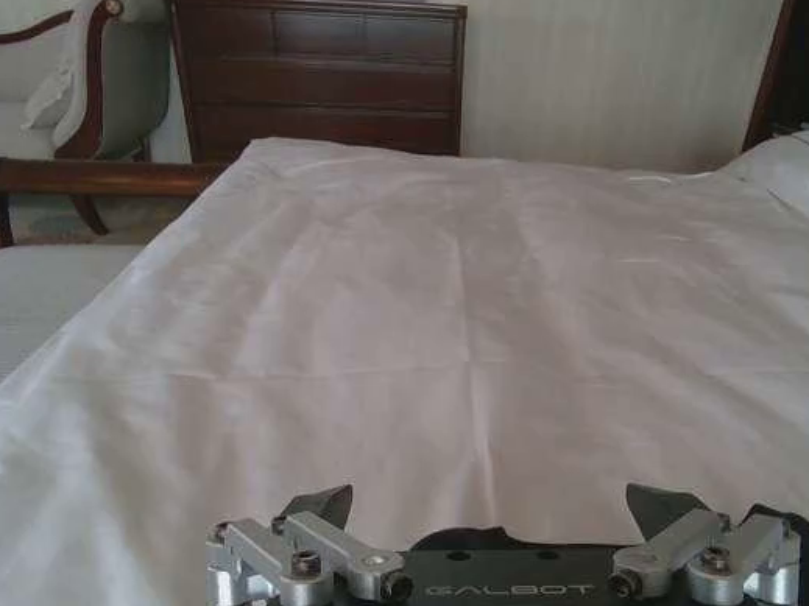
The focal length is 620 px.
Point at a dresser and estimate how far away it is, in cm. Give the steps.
Pixel: (293, 64)
Edges: (180, 76), (462, 69)
Size in the image = √((462 - 180)² + (76 - 69)²) = 282 px
Actual size ≈ 113.1 cm
Depth = focal length · actual size / size in the image = 620 · 113.1 / 282 = 248.7 cm
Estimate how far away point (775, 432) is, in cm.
48.8
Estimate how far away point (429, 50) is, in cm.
246.9
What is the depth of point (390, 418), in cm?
47.0
